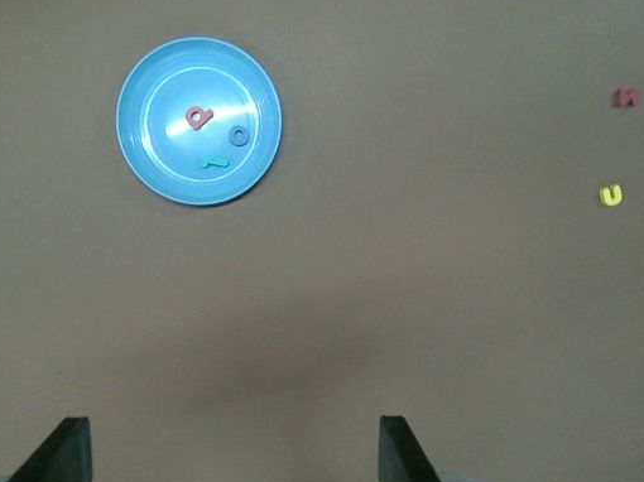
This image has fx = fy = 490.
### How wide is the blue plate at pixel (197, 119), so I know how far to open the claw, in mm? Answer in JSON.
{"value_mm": 197}

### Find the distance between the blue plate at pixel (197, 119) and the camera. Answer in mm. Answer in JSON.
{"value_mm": 603}

